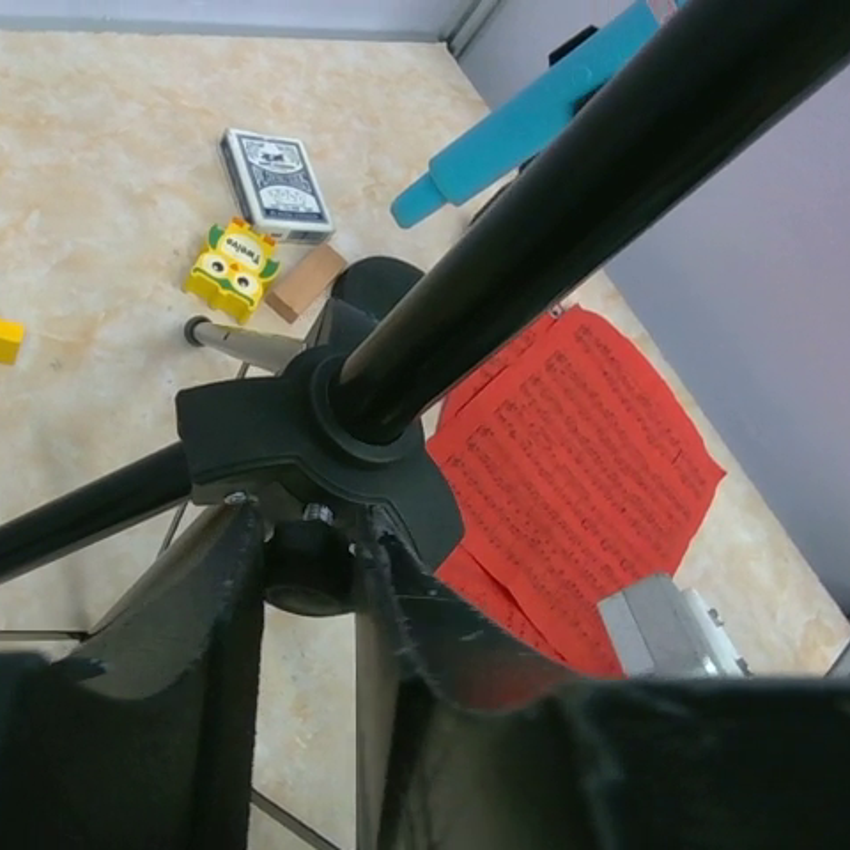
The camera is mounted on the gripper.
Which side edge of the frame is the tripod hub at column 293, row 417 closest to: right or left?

Left.

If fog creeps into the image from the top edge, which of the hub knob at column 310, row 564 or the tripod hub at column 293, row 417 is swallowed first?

The tripod hub.

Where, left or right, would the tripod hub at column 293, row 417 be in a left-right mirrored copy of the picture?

Right.

